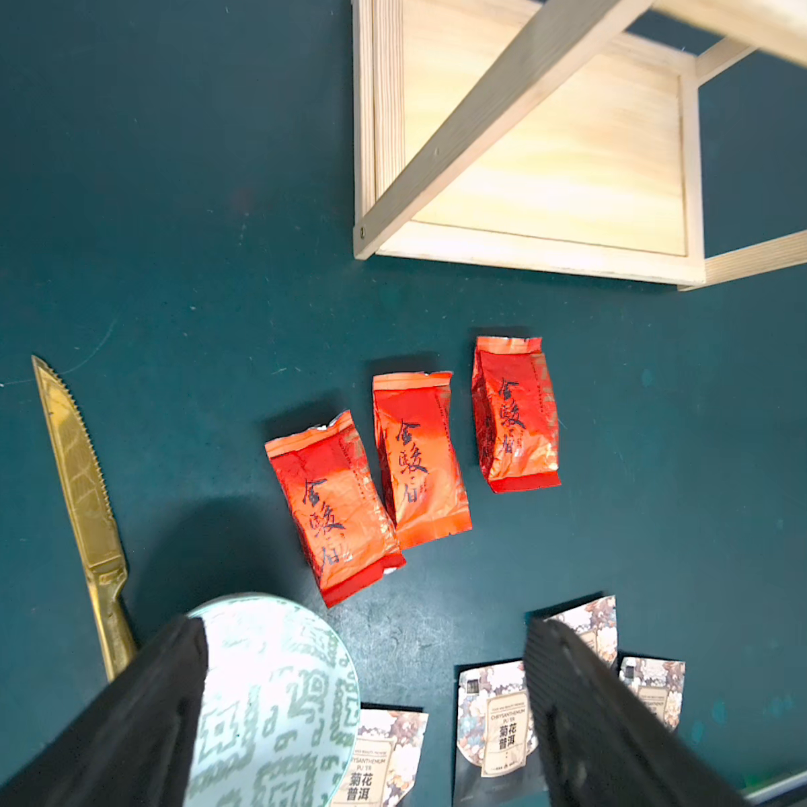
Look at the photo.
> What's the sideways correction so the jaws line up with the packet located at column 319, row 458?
I'd say 1.1 in to the left.
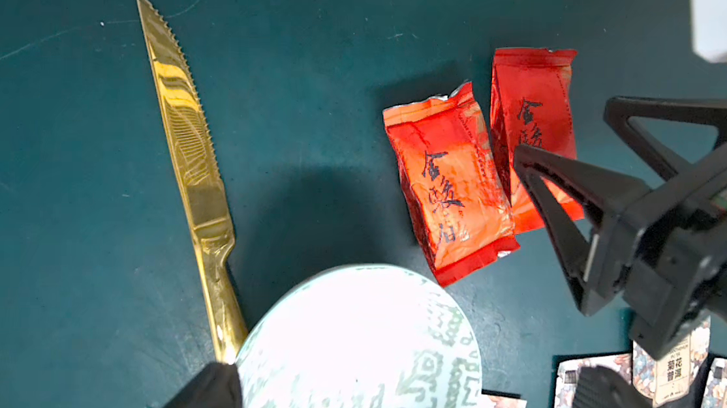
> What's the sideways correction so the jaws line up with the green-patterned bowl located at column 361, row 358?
I'd say 1.0 in to the left.
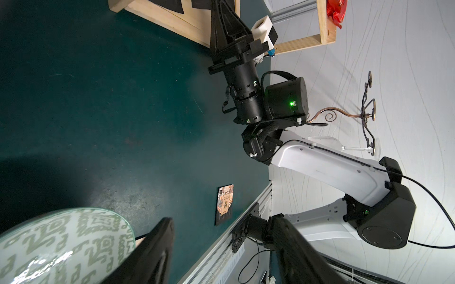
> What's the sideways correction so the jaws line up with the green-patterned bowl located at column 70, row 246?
I'd say 6.1 in to the left.
